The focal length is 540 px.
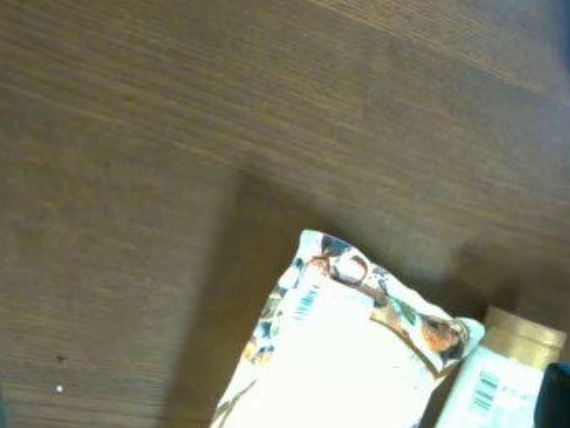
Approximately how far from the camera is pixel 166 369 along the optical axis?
0.305 meters

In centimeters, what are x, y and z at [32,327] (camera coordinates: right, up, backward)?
(-13.4, -6.0, -28.2)

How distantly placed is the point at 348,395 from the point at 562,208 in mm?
201

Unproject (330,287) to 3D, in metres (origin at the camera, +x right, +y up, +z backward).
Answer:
(0.026, -0.042, -0.307)

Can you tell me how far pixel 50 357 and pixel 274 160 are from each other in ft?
0.534

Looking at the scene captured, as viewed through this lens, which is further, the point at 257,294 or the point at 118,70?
the point at 257,294

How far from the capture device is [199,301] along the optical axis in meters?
0.307

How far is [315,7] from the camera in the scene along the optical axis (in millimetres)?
308

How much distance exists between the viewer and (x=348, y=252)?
1.007ft

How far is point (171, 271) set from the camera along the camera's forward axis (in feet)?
0.984

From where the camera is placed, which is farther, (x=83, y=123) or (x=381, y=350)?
(x=381, y=350)

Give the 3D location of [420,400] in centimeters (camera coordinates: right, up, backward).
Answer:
(7.8, -10.8, -31.3)

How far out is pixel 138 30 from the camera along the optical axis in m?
0.281

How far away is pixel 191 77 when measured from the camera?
292 millimetres

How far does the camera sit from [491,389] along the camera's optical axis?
1.069 ft

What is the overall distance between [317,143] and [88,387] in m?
0.188

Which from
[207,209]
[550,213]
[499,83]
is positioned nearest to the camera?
[207,209]

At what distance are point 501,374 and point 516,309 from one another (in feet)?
0.209

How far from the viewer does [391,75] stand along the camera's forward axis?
327mm

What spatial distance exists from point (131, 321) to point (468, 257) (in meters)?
0.216

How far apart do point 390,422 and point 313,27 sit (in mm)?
232

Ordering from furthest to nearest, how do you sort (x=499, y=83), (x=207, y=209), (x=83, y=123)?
(x=499, y=83), (x=207, y=209), (x=83, y=123)

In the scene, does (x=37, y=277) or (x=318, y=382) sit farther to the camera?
(x=318, y=382)
